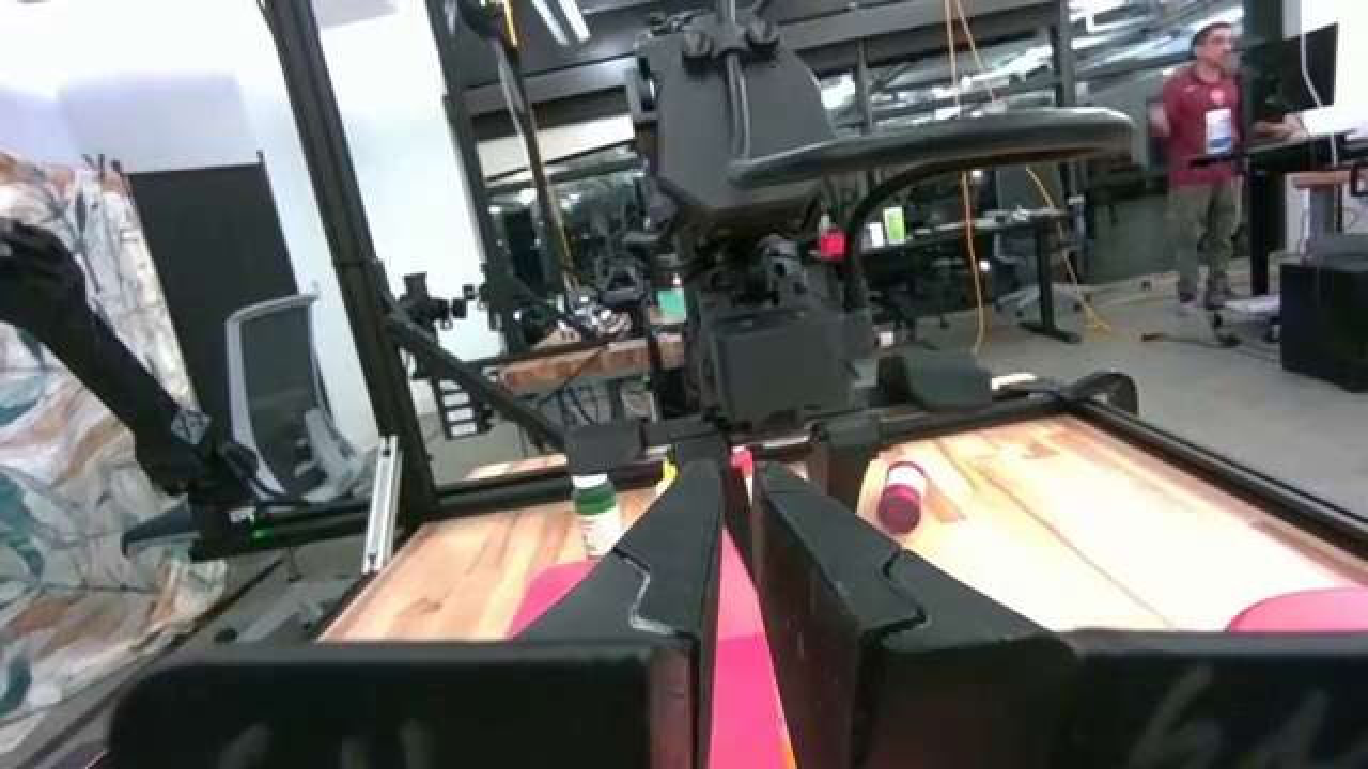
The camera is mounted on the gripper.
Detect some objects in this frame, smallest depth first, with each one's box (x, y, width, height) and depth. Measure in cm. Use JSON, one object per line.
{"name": "pink mat", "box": [1227, 587, 141, 45], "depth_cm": 33.8}
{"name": "pink mat", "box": [509, 534, 284, 235], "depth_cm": 38.5}
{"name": "gray mesh office chair", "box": [227, 295, 139, 207], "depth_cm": 203.3}
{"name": "floral curtain", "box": [0, 154, 227, 598], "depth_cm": 245.1}
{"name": "black computer monitor", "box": [1242, 23, 96, 99], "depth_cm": 348.8}
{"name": "black desk", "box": [1191, 132, 171, 163], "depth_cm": 357.8}
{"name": "gray mesh office chair", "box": [994, 164, 96, 150], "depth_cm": 448.0}
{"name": "black computer monitor", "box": [913, 194, 53, 35], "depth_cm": 465.1}

